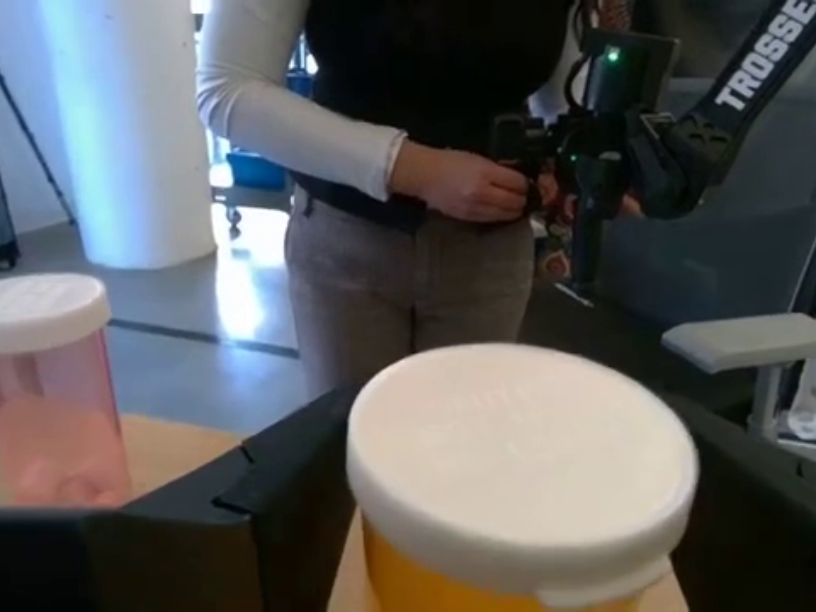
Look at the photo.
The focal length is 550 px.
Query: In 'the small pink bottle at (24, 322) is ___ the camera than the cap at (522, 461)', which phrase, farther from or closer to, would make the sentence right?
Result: farther from
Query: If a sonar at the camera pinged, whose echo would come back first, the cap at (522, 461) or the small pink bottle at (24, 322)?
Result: the cap
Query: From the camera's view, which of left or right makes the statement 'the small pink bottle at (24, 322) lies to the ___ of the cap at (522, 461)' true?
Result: left
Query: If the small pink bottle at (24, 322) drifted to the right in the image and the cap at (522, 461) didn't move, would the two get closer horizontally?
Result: yes
